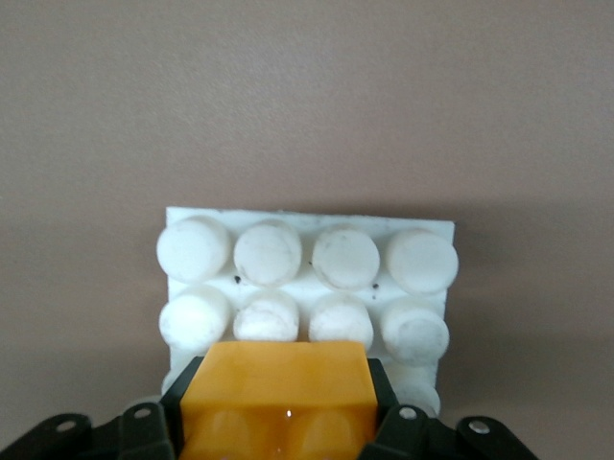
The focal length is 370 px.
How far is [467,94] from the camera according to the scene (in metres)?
0.155

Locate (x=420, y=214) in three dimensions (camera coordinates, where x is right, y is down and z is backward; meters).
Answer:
(0.049, -0.009, -0.165)

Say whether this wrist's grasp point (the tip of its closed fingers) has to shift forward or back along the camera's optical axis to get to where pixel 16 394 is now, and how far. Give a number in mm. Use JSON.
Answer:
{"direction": "forward", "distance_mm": 25}

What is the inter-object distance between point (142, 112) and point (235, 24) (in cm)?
5.4

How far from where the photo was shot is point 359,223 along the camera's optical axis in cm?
15.9

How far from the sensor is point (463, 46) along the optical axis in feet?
0.495

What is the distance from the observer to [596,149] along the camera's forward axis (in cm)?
15.7

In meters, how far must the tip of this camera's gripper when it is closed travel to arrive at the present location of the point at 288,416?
0.058

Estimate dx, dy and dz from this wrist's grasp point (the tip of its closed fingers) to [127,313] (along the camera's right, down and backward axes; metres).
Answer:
(-0.078, -0.024, -0.015)

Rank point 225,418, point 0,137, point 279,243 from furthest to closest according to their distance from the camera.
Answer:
point 0,137
point 279,243
point 225,418

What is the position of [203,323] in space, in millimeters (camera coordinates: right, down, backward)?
(-41, 35, -144)

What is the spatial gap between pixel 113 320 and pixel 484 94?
0.651 ft

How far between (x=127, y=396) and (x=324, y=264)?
131mm

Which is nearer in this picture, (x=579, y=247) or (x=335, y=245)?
(x=335, y=245)

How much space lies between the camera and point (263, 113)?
0.520ft

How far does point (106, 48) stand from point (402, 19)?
4.85 inches

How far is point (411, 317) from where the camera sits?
0.469 ft

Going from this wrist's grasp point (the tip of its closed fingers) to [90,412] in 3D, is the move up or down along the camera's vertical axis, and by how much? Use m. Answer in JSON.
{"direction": "down", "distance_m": 0.030}

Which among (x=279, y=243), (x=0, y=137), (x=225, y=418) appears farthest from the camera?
(x=0, y=137)

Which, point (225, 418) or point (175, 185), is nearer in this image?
point (225, 418)

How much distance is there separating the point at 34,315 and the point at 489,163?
8.86 inches

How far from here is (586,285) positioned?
0.554ft

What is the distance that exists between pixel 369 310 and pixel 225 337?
6.1 centimetres

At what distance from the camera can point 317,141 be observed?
16.0cm

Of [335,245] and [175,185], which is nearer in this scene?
[335,245]

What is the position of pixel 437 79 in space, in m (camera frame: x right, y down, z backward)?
(0.053, -0.065, -0.154)

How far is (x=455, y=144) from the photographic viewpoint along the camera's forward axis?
159 mm
